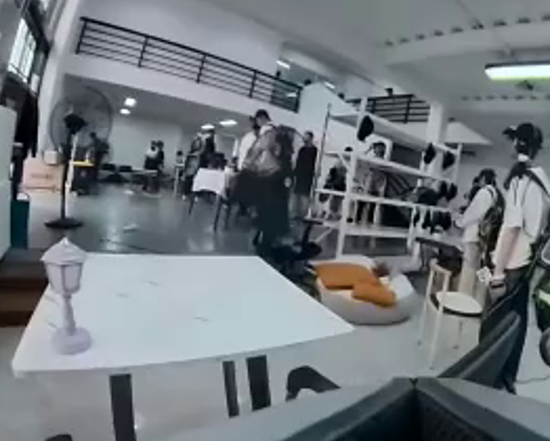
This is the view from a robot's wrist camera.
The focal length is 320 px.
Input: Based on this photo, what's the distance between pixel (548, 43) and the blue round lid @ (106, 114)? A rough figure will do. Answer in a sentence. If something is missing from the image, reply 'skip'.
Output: skip
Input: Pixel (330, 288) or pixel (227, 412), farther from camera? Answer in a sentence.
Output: Of pixel (330, 288) and pixel (227, 412), the camera is farther from pixel (330, 288).
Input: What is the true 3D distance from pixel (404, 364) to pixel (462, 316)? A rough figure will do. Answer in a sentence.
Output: As the crow flies, pixel (404, 364) to pixel (462, 316) is 0.5 m.
